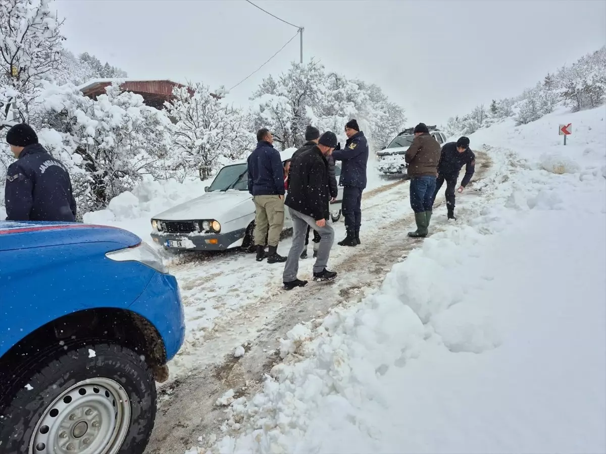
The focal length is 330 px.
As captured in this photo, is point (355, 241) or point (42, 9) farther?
point (42, 9)

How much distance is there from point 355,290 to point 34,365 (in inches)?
120

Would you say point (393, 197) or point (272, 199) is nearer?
point (272, 199)

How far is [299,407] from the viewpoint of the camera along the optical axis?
198 cm

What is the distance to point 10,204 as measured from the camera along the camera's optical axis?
3.09 metres

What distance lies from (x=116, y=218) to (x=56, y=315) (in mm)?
7565

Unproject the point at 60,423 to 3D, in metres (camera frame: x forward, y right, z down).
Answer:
(1.51, -1.10, 0.89)

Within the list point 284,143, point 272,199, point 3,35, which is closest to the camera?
point 272,199

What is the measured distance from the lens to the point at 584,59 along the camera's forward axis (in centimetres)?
6494

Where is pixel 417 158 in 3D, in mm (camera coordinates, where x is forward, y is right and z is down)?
(5926, 2046, -1219)

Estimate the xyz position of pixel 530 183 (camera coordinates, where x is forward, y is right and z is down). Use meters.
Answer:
(6.82, 4.66, -0.88)

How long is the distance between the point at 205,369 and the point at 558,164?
9.11 meters

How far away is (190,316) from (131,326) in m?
1.73

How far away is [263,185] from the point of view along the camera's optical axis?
5.11 meters

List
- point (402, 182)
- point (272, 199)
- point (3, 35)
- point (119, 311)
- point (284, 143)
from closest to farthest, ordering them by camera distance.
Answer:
point (119, 311) → point (272, 199) → point (3, 35) → point (402, 182) → point (284, 143)

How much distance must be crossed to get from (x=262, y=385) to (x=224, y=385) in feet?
1.02

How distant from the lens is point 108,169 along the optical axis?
9531 millimetres

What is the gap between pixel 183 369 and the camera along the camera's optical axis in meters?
2.79

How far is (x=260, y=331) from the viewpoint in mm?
3256

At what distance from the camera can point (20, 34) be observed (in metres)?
8.14

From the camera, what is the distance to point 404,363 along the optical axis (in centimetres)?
207

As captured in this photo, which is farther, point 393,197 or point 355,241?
point 393,197

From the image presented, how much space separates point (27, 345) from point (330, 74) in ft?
78.7
